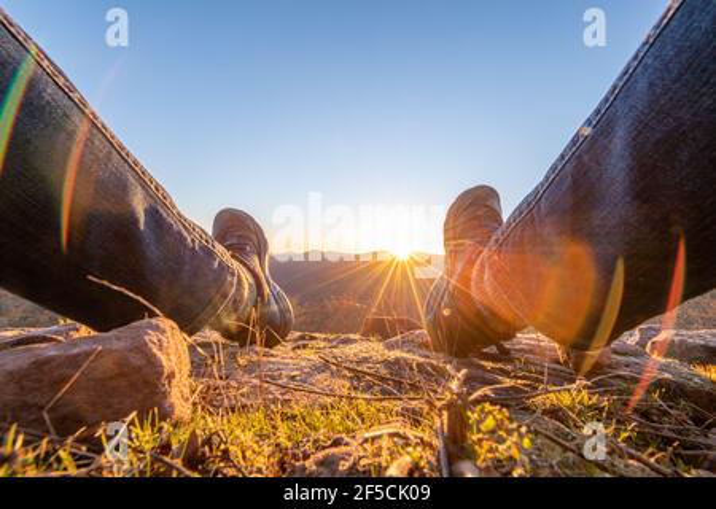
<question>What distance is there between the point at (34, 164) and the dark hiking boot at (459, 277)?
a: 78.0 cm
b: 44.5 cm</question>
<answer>b</answer>
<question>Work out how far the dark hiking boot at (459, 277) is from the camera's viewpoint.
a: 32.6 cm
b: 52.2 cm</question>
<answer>b</answer>
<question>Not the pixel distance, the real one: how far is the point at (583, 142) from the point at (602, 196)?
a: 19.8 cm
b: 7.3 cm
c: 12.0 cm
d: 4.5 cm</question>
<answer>d</answer>
